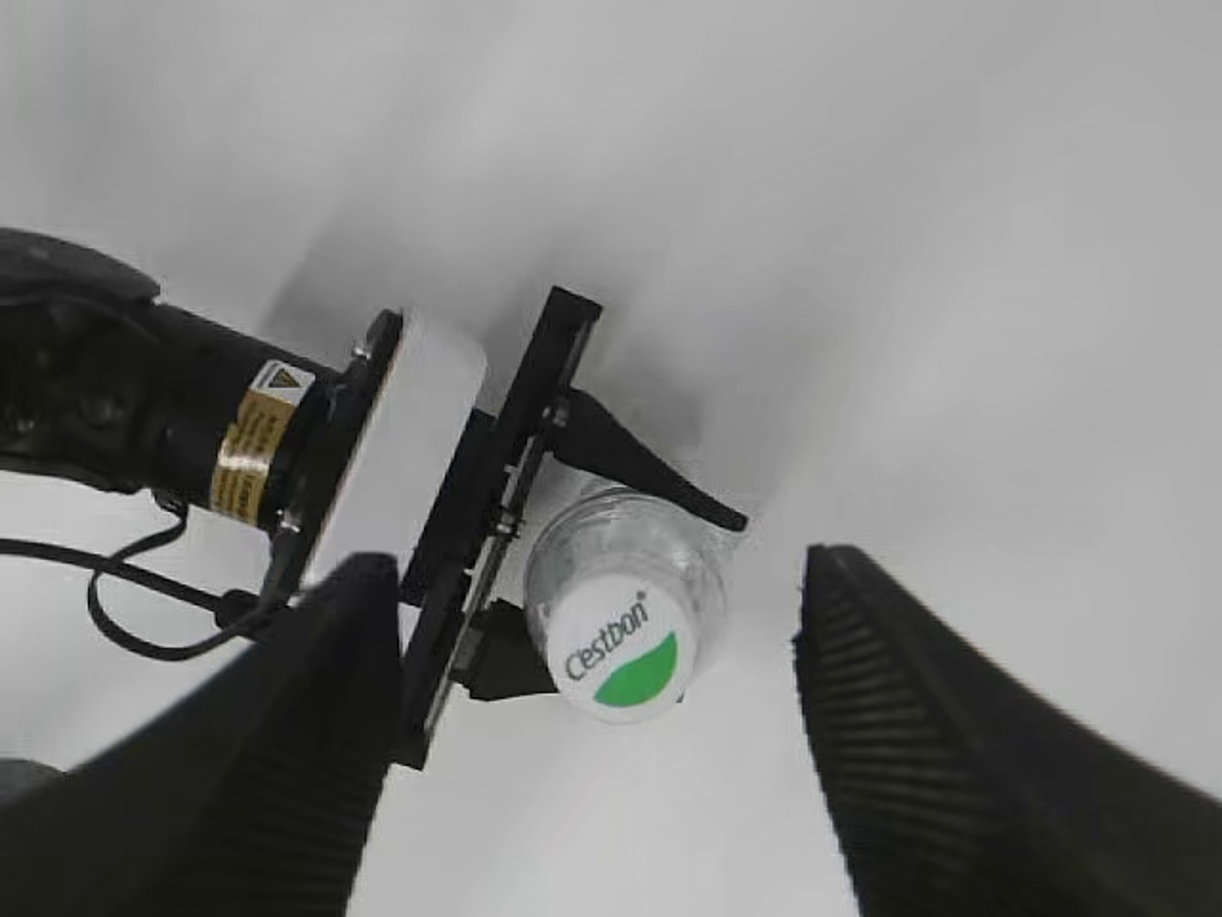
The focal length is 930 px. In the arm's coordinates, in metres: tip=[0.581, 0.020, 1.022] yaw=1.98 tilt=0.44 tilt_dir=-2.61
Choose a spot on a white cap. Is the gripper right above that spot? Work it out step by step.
White cap: pixel (621, 631)
Spot straight below the gripper: (627, 514)
Offset right in the image ~ -0.001 m
Offset up in the image ~ -0.019 m
Image right, in the arm's axes = (cos(yaw), sin(yaw)) = (cos(1.98), sin(1.98)) = (-0.398, 0.917)
Image up, in the arm's axes = (-sin(yaw), cos(yaw)) = (-0.917, -0.398)
Move = offset right * image right + offset up * image up = -0.001 * (-0.398, 0.917) + (-0.019) * (-0.917, -0.398) = (0.018, 0.007) m
Goal = tip + move = (0.581, 0.020) + (0.018, 0.007) = (0.599, 0.027) m
Length of the move = sqrt(0.018**2 + 0.007**2) = 0.019 m
Lined up (within 0.02 m)? 0.019 < 0.02, so yes
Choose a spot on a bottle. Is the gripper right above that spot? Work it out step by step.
Bottle: pixel (625, 593)
Spot straight below the gripper: (627, 514)
Offset right in the image ~ 0.000 m
Offset up in the image ~ -0.012 m
Image right, in the arm's axes = (cos(yaw), sin(yaw)) = (cos(1.98), sin(1.98)) = (-0.398, 0.917)
Image up, in the arm's axes = (-sin(yaw), cos(yaw)) = (-0.917, -0.398)
Move = offset right * image right + offset up * image up = 0.000 * (-0.398, 0.917) + (-0.012) * (-0.917, -0.398) = (0.011, 0.005) m
Goal = tip + move = (0.581, 0.020) + (0.011, 0.005) = (0.592, 0.025) m
Length of the move = sqrt(0.011**2 + 0.005**2) = 0.012 m
Lined up (within 0.02 m)? 0.012 < 0.02, so yes
